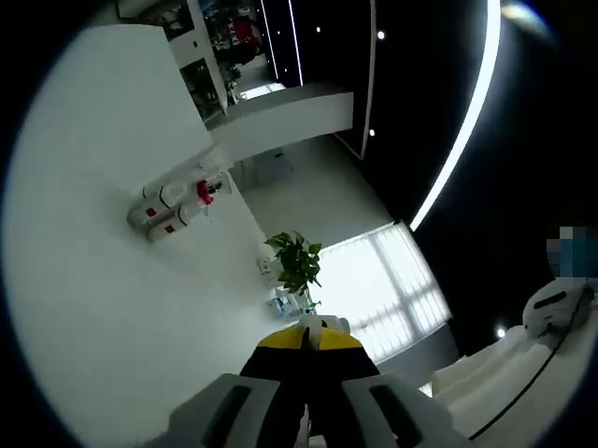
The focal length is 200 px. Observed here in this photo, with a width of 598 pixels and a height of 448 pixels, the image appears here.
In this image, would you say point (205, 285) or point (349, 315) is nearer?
point (205, 285)

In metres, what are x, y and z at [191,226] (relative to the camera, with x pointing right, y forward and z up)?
(-0.295, 0.437, 0.026)

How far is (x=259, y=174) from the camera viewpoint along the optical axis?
3221mm

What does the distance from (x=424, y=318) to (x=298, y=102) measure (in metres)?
3.407

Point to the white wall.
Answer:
(103, 308)

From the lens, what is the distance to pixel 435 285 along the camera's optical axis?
2.399 metres

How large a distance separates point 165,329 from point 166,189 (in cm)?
20.8

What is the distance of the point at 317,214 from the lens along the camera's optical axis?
9.611 feet

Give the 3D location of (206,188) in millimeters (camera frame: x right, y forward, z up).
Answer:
(-163, 280, 78)

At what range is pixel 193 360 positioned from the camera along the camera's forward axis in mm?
244

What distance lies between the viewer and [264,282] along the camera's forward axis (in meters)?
1.080

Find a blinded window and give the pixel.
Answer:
(397, 289)

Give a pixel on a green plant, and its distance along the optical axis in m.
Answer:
[294,261], 1.102 m

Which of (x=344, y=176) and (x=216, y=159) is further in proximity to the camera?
(x=344, y=176)

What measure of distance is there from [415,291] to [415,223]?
0.947 m

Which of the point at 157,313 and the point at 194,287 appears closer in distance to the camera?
the point at 157,313

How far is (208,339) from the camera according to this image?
0.324 m

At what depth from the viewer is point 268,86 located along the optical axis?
470.0 cm

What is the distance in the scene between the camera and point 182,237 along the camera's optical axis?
0.379 metres

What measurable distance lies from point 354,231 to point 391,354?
1.816 metres
